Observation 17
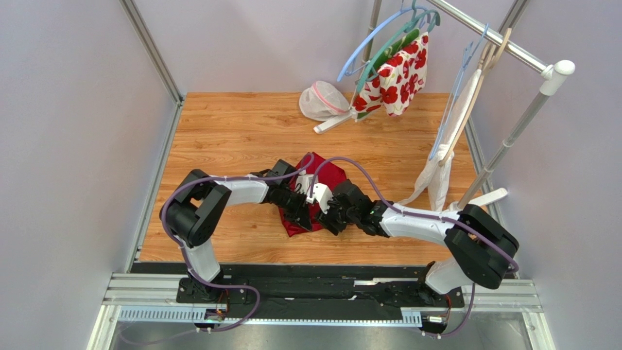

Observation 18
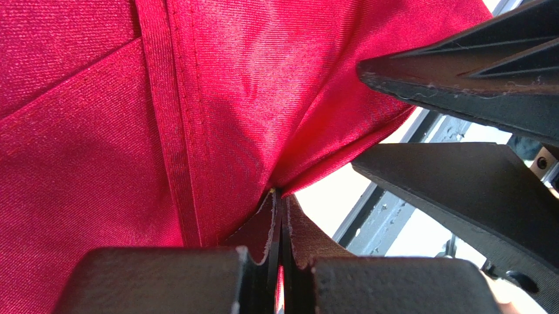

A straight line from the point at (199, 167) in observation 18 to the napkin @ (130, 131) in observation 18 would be 1.1 inches long.
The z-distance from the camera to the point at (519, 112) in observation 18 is 3.0 inches.
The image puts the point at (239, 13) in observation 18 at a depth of 3.8 inches.
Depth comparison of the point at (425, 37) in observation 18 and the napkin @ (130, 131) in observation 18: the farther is the point at (425, 37) in observation 18.
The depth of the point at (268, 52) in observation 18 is 4.4 inches.
